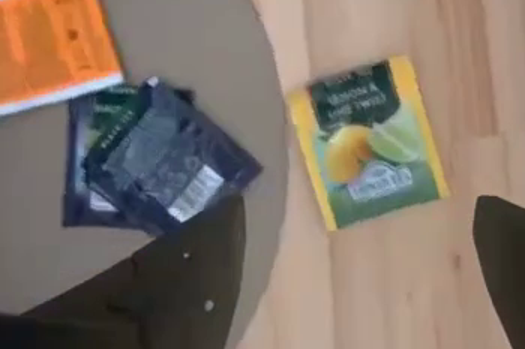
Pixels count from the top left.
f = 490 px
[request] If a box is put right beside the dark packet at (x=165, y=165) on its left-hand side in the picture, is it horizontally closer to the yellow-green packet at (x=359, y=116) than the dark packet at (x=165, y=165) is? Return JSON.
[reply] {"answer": "no"}
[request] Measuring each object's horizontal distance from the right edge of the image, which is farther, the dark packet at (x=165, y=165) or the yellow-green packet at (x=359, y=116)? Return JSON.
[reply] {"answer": "the dark packet"}
